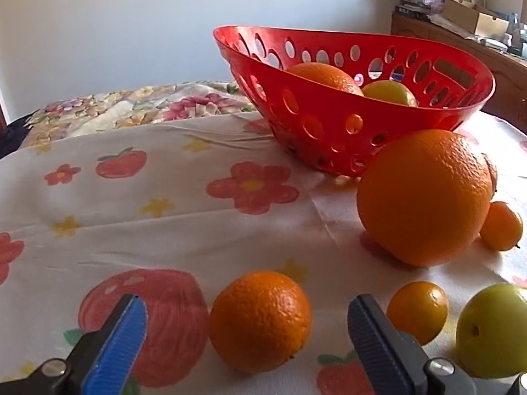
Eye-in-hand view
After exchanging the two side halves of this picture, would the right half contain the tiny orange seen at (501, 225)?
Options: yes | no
no
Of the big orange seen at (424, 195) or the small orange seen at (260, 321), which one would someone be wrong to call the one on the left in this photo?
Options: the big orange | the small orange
the big orange
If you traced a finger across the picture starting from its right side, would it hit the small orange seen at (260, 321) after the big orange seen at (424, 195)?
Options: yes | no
yes
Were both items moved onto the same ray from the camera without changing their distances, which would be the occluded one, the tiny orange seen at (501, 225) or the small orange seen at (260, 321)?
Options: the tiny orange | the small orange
the tiny orange
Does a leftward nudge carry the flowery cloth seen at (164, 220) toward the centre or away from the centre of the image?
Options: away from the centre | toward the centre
away from the centre
